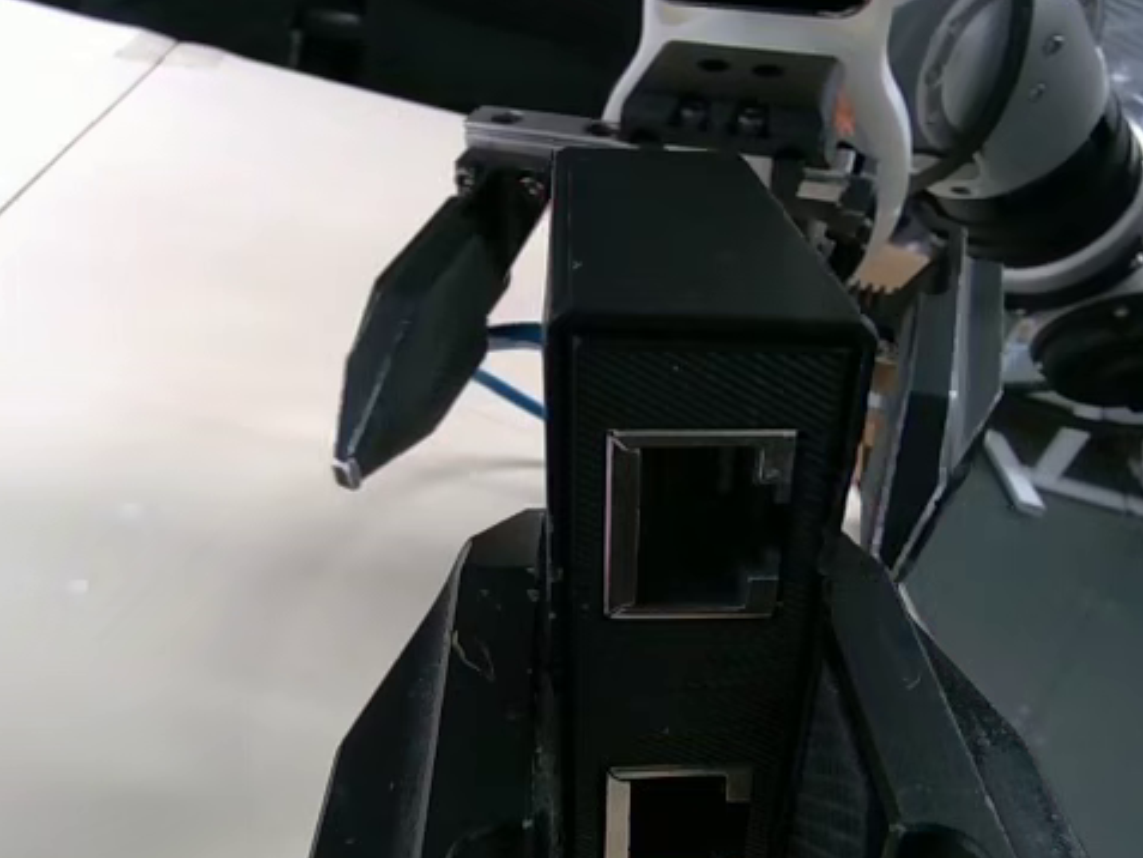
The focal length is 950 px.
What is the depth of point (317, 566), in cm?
27.4
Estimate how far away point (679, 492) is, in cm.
6.8
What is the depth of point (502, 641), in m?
0.07
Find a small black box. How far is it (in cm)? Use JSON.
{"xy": [710, 348], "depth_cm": 6.4}
